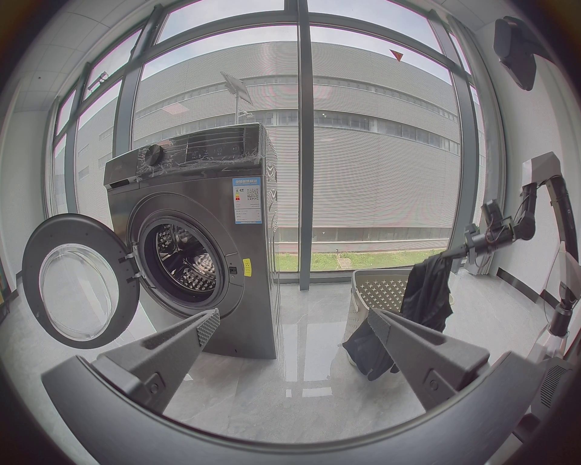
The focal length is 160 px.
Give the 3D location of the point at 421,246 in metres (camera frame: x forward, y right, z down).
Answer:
(1.134, 1.154, 0.124)

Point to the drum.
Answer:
(181, 260)

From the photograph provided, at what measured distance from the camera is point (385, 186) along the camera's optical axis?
0.974 metres

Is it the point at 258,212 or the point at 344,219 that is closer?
the point at 258,212

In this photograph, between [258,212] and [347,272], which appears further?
[347,272]

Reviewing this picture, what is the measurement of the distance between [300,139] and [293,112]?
0.233m

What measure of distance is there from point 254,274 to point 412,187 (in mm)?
1248

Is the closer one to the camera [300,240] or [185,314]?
[185,314]

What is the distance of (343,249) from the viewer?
1127 millimetres

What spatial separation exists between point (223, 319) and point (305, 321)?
475 millimetres

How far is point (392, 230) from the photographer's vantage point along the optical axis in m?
1.088

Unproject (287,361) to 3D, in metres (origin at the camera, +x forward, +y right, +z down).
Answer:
(0.559, -0.013, 0.553)

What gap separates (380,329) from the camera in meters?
0.077

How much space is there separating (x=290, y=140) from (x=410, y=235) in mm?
1168

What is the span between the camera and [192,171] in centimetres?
32.8

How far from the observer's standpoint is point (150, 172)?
32.2cm

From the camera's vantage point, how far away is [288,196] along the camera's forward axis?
3.219 feet

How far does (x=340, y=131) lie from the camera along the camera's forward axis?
87.4 centimetres
